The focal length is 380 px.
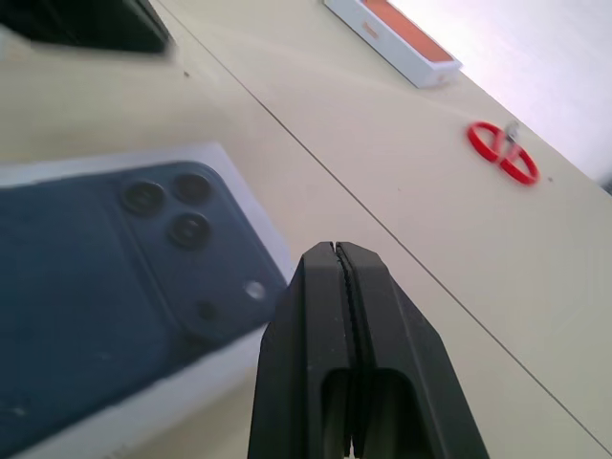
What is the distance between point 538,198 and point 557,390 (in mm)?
240

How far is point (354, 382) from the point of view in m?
0.061

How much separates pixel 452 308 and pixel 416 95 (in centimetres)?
30.1

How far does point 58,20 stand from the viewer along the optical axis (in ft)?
0.365

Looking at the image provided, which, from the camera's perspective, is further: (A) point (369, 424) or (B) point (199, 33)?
(B) point (199, 33)

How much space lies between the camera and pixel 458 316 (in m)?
0.246

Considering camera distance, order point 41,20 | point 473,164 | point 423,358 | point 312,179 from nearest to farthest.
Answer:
point 423,358 → point 41,20 → point 312,179 → point 473,164

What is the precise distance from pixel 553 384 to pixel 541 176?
0.296 meters

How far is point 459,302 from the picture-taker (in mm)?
255

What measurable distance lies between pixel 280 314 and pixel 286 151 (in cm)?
22.1

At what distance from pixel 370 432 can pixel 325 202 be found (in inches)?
7.98

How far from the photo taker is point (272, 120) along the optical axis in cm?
29.7

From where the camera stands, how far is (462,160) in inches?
15.53

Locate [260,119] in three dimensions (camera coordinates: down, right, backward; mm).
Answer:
(-83, -32, -291)

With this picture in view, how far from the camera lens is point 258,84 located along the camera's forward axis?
1.056ft

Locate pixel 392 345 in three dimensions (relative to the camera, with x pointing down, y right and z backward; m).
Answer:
(0.019, 0.015, -0.062)

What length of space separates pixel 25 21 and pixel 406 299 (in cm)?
13.5

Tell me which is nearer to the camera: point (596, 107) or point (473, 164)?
point (473, 164)

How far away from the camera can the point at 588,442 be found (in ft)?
0.728

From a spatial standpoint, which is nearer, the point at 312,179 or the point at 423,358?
the point at 423,358

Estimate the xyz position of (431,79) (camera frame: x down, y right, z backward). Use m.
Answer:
(-0.184, 0.161, -0.470)

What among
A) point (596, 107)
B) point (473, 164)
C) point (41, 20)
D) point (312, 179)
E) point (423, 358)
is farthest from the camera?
point (596, 107)

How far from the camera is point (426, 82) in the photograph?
1.536ft
